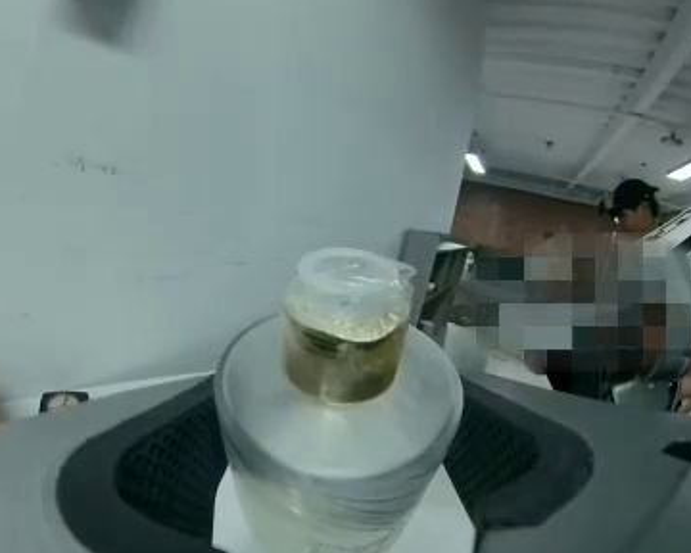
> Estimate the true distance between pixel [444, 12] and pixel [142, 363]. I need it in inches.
Roughly 61.2 inches in a straight line.
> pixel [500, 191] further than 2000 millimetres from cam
Yes
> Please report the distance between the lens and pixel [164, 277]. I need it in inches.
I'd say 15.8 inches.
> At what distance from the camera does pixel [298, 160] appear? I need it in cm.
Looks like 55.5 centimetres.
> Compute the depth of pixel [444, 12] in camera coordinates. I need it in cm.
Close to 90.4 centimetres.
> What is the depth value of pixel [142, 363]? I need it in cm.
Around 41.0 centimetres.
